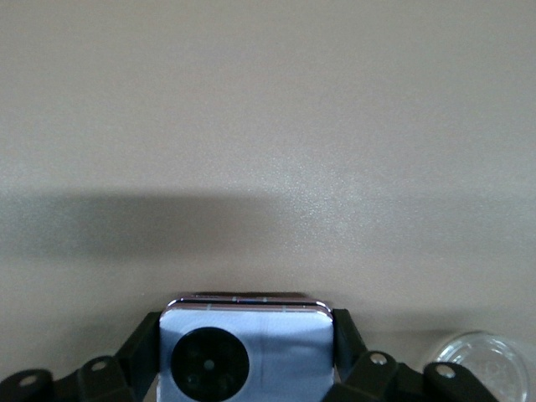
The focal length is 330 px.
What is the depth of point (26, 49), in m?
0.149
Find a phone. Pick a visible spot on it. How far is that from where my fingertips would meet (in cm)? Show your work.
Where the fingertips would meet: pixel (248, 320), depth ~ 16.4 cm
Phone: pixel (244, 347), depth ~ 12.9 cm
Forward = object depth - fingertip depth = 12.9 - 16.4 = -3.5 cm
Right of the fingertips ~ 0.1 cm
Down from the fingertips ~ -0.2 cm
Straight-line distance = sqrt(forward**2 + right**2 + down**2) = sqrt((-3.5)**2 + 0.1**2 + (-0.2)**2) = 3.5 cm
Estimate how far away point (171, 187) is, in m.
0.153
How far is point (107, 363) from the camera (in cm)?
10.8
